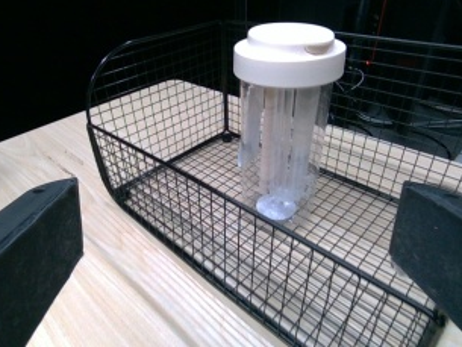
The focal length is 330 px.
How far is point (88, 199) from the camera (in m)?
0.393
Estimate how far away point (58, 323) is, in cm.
26.0
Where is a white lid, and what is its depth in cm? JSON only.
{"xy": [291, 53], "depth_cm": 22.7}
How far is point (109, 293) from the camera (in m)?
0.281
